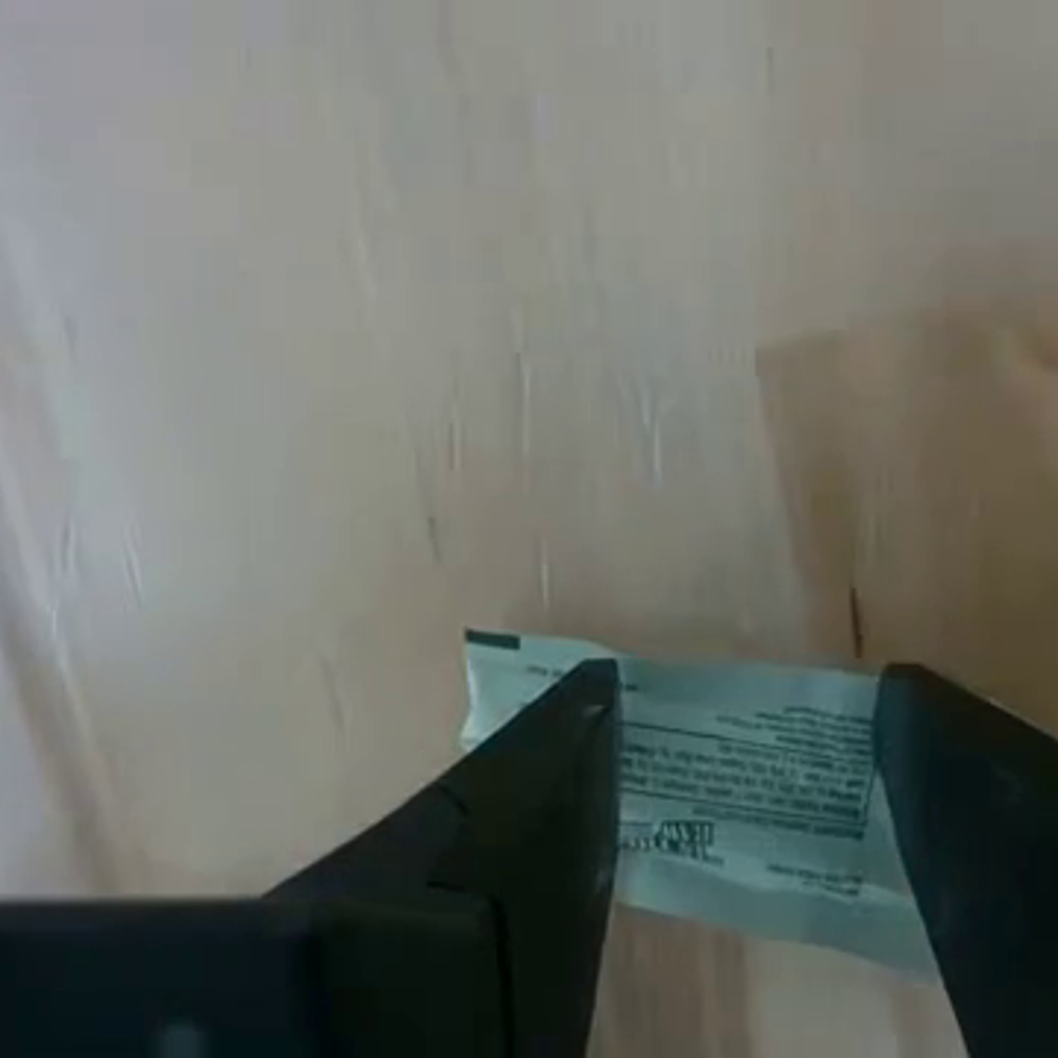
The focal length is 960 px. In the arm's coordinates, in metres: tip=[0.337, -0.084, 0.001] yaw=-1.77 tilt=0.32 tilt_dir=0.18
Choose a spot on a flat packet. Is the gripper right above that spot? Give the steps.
Flat packet: pixel (733, 800)
Going straight down, the gripper lands at: (757, 703)
Gap right in the image ~ -0.002 m
Gap up in the image ~ -0.010 m
Image right, in the arm's axes = (cos(yaw), sin(yaw)) = (cos(-1.77), sin(-1.77)) = (-0.198, -0.980)
Image up, in the arm's axes = (-sin(yaw), cos(yaw)) = (0.980, -0.198)
Move = gap right * image right + gap up * image up = -0.002 * (-0.198, -0.980) + (-0.010) * (0.980, -0.198) = (-0.009, 0.004) m
Target = tip + move = (0.337, -0.084) + (-0.009, 0.004) = (0.328, -0.080) m
Length of the move = sqrt((-0.009)**2 + 0.004**2) = 0.010 m
Lined up (within 0.02 m)? 0.010 < 0.02, so yes
